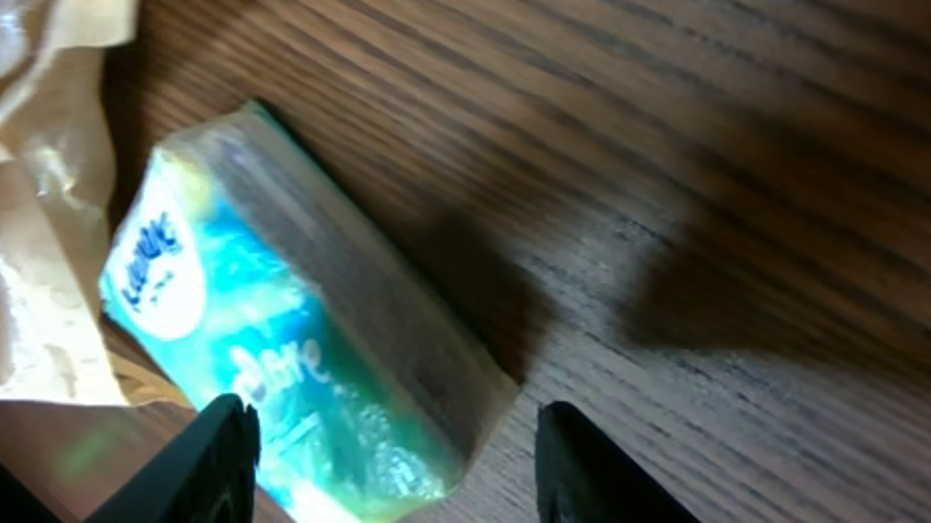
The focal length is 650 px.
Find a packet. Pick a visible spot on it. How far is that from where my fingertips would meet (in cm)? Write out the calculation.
Where the fingertips would meet: at (410, 432), depth ≈ 9.5 cm
Packet: at (268, 298), depth ≈ 10.6 cm
Ahead = object depth - fingertip depth = 10.6 - 9.5 = 1.1 cm
Right of the fingertips ≈ -2.3 cm
Down from the fingertips ≈ -1.8 cm
Total distance = √(ahead² + right² + down²) = √(1.1² + (-2.3)² + (-1.8)²) = 3.1 cm
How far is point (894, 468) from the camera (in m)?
0.088
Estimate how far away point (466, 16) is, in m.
0.094
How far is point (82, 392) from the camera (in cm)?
14.6
